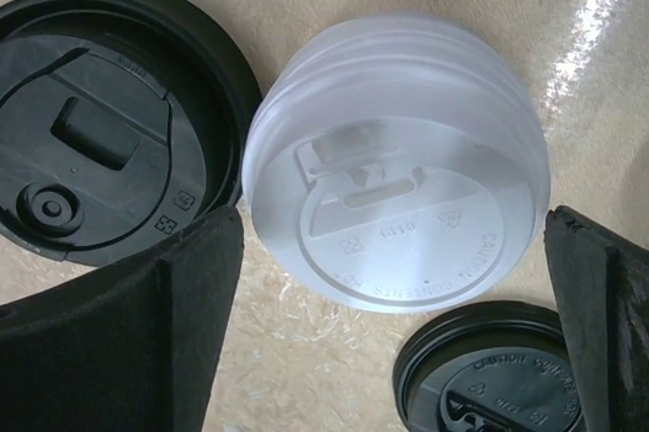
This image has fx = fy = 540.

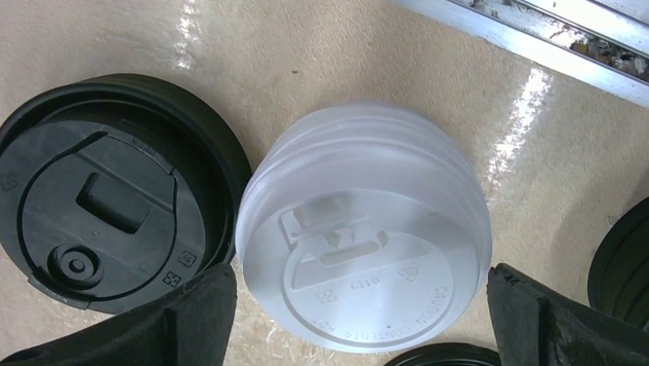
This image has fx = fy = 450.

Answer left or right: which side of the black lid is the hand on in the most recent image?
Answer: Right
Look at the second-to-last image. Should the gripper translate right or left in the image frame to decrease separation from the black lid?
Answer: Left
